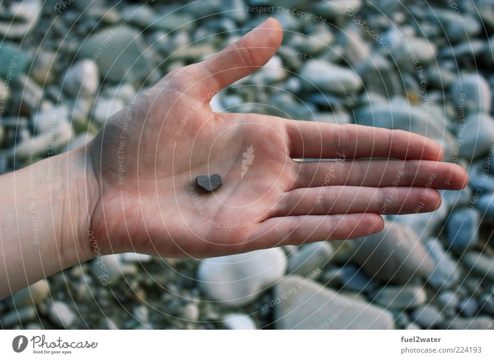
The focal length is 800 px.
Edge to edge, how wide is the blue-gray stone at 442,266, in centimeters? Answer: My estimate is 2.3 cm.
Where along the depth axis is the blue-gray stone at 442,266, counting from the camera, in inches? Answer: Roughly 22.2 in from the viewpoint.
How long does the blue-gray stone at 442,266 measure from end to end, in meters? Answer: About 0.036 m.
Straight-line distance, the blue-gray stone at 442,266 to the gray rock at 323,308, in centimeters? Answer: I get 9.3 cm.
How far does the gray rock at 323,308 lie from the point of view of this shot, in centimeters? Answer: Its depth is about 53.8 cm.
